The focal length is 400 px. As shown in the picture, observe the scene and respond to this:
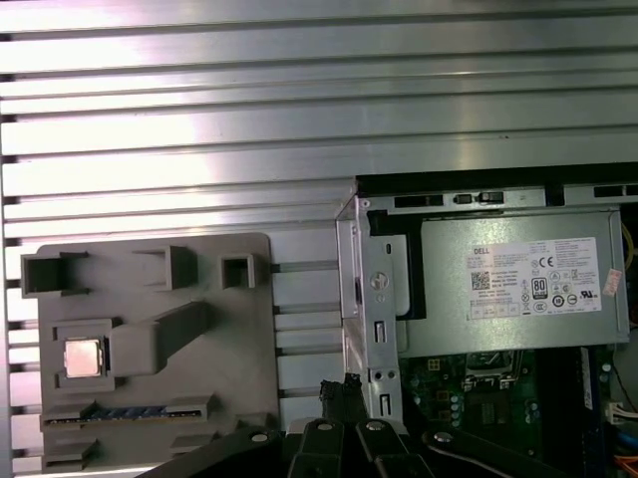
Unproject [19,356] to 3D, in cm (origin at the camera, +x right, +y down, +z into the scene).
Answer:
(-28.6, 10.7, 37.1)

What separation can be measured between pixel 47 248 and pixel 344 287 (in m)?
0.283

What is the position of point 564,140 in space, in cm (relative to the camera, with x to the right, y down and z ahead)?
(24.5, -10.3, 39.0)

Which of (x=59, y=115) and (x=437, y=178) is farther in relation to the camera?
(x=59, y=115)

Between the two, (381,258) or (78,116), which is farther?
(78,116)

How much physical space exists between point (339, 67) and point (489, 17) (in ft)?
0.528

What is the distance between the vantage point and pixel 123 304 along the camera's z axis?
36.8cm

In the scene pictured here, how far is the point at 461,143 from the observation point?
1.272ft

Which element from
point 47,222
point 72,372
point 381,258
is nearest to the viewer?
point 381,258

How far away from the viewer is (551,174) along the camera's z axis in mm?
213

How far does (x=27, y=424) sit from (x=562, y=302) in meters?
0.461

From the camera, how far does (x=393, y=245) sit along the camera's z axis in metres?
0.210

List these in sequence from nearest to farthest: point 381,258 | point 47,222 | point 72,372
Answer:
point 381,258, point 72,372, point 47,222

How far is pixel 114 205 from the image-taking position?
1.239 ft

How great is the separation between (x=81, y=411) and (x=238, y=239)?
20.5 cm

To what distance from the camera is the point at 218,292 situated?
1.218ft

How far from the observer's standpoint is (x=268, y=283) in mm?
374

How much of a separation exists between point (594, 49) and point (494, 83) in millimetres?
109

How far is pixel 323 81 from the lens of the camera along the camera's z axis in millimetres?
387

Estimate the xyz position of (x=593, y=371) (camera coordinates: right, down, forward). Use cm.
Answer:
(23.6, 11.1, 33.6)

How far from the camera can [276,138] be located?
0.383 meters

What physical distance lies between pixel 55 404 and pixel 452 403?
1.201 ft
